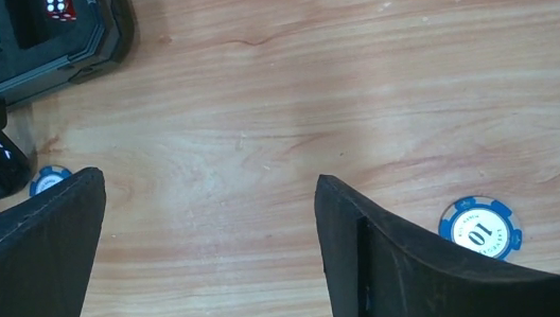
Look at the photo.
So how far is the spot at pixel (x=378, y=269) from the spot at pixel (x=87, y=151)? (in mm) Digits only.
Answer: 256
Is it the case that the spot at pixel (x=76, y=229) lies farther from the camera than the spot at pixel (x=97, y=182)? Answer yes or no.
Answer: no
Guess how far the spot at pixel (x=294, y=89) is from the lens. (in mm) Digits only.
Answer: 273
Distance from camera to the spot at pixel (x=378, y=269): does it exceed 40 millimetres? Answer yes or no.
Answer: yes
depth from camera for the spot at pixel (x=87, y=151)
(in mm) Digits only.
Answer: 297
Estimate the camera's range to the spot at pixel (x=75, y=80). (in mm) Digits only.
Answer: 274
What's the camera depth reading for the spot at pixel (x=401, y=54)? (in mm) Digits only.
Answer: 262
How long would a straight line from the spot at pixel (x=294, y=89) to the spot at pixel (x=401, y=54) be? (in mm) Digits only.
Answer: 63
